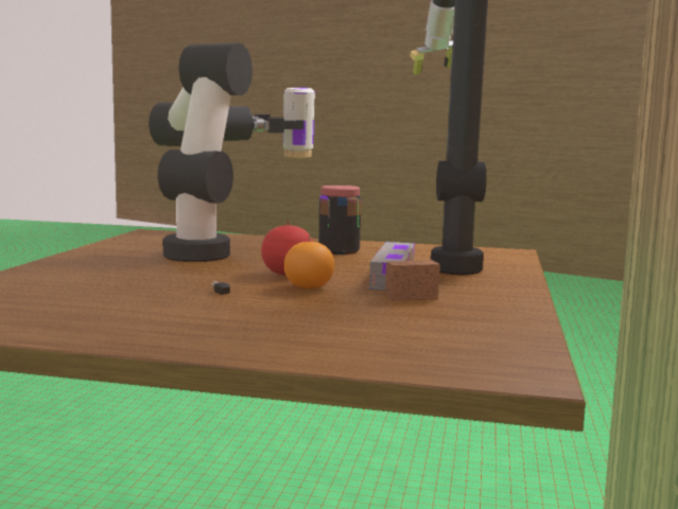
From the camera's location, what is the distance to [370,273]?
109.6 cm

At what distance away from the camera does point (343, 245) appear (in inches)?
53.81

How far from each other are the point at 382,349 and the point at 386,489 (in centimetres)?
119.5

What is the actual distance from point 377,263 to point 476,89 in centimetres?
32.2

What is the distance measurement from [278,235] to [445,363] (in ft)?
1.471

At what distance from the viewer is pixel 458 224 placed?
4.007ft

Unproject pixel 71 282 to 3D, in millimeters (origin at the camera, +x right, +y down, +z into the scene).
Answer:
(-391, 41, 1097)

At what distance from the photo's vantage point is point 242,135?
156.8 centimetres

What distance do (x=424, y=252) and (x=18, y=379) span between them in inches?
70.56

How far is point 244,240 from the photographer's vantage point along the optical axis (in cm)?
151.6

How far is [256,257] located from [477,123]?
1.447ft

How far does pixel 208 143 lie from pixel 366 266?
0.340 metres

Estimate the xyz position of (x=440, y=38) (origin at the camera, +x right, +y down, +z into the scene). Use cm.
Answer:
(21.1, -44.8, 158.4)

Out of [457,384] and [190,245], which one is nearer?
[457,384]

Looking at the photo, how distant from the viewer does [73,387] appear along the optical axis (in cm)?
253.6

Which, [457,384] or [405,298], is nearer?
[457,384]

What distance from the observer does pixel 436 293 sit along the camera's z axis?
1048 mm

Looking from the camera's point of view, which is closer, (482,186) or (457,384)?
(457,384)

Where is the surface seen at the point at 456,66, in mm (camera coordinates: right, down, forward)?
(181, -290, 1176)

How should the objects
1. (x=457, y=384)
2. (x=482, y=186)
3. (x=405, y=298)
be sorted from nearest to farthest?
(x=457, y=384), (x=405, y=298), (x=482, y=186)

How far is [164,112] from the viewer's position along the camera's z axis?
1503 millimetres

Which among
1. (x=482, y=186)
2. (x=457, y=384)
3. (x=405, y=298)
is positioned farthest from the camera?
(x=482, y=186)

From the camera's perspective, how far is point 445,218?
1236 millimetres
